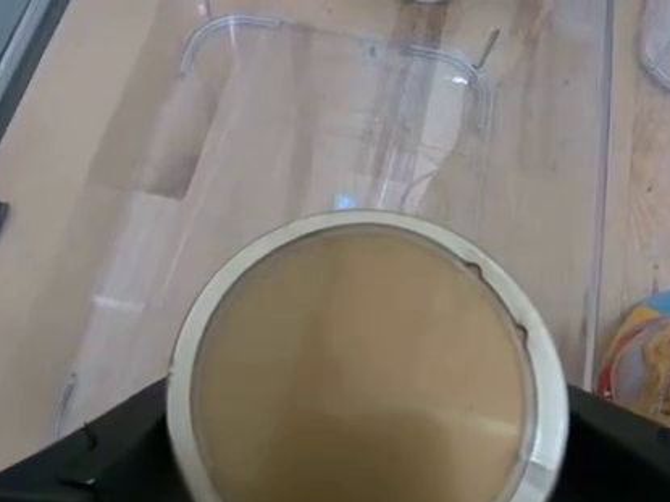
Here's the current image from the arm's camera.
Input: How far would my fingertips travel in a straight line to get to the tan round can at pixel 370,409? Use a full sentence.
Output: From the fingertips, the distance to the tan round can at pixel 370,409 comes to 32 mm.
